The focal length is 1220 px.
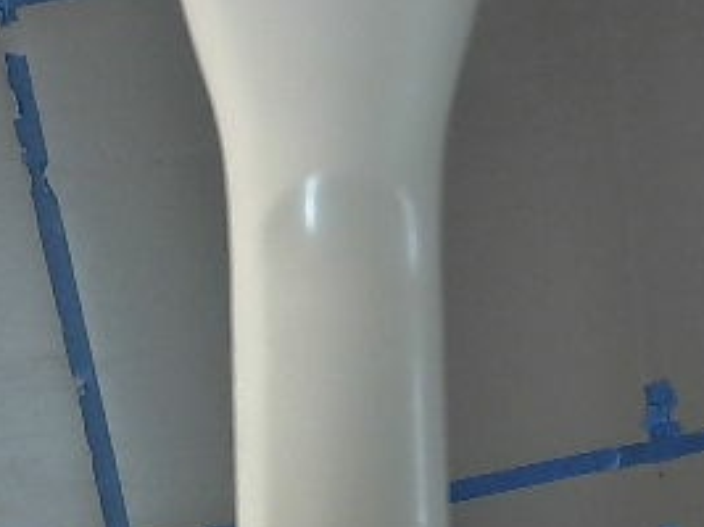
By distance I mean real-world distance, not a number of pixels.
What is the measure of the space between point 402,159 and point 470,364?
39.2 cm

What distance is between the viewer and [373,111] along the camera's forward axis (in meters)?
0.140

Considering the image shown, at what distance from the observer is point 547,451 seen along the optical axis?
1.766ft

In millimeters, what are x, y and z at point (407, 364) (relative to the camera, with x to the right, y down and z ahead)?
(6, 11, 138)

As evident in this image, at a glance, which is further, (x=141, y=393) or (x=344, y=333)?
(x=141, y=393)

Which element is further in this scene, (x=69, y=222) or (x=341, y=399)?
(x=69, y=222)

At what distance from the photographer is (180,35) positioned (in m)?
0.488

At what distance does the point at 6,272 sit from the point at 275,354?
0.379m

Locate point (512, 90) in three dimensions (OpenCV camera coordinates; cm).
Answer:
(6.4, -6.9, 51.0)

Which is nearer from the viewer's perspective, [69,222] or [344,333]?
[344,333]

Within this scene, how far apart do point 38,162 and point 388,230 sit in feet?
1.223

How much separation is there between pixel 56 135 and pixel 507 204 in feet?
0.610

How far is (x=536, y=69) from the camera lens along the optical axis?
0.509m

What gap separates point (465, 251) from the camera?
0.518 meters

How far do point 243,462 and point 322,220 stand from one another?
0.029m

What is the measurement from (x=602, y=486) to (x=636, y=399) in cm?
4.2

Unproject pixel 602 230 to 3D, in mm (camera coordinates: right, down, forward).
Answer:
(104, -13, 525)

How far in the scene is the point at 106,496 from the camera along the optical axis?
0.513m

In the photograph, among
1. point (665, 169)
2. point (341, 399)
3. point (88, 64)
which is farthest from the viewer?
point (665, 169)

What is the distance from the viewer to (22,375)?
0.500m

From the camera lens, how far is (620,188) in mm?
523

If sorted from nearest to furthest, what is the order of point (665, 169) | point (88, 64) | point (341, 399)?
point (341, 399) → point (88, 64) → point (665, 169)

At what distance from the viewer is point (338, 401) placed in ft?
0.444
